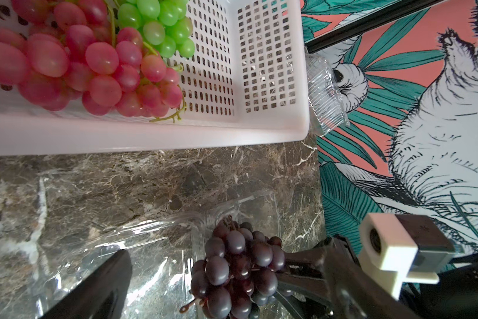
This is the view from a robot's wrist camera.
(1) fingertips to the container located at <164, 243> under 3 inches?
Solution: no
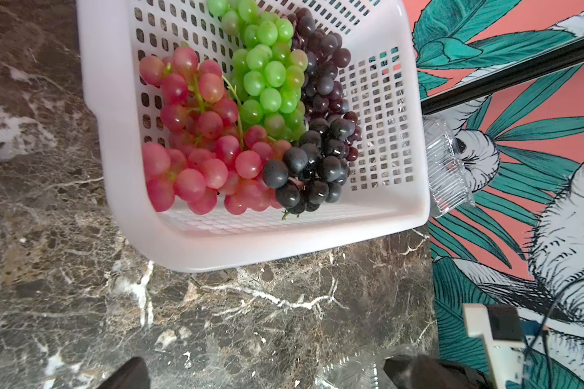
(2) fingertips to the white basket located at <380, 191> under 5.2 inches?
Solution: no
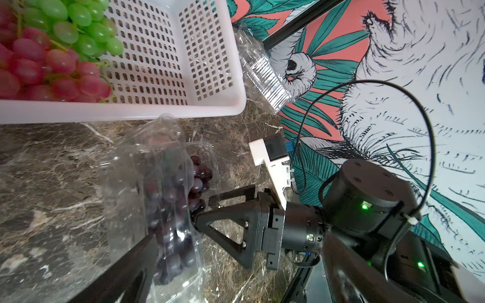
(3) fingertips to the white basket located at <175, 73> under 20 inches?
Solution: yes
